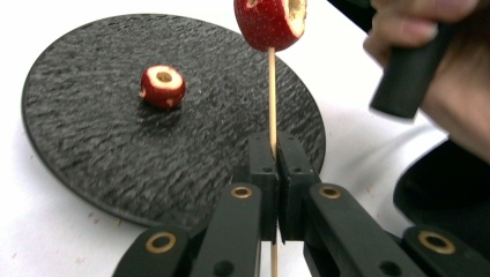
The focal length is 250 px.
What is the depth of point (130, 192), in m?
0.130
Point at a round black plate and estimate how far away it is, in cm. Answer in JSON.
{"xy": [145, 158], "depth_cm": 15.1}
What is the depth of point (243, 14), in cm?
9.0
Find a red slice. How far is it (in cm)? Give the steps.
Pixel: (269, 19)
Edges: (239, 25), (304, 25)
Size in pixels = 304 - 239 = 65 px
Real size ≈ 2.3 cm
Distance = focal length × real size / size in pixels = 250 × 2.3 / 65 = 8.8 cm
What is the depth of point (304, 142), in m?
0.197
